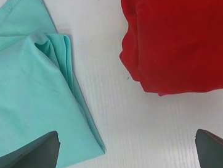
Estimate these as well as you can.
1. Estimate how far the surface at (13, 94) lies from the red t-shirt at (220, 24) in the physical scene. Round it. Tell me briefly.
Around 0.25 m.
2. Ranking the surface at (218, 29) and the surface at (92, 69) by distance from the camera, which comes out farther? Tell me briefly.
the surface at (92, 69)
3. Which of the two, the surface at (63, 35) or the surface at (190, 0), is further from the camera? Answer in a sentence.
The surface at (63, 35), it's more distant.
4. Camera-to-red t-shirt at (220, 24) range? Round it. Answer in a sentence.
I'd estimate 0.21 m.
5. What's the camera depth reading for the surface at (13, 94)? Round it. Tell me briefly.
Looks like 0.32 m.
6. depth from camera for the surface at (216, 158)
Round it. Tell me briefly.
0.11 m from the camera.
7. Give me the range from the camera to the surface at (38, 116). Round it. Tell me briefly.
Estimated at 0.31 m.
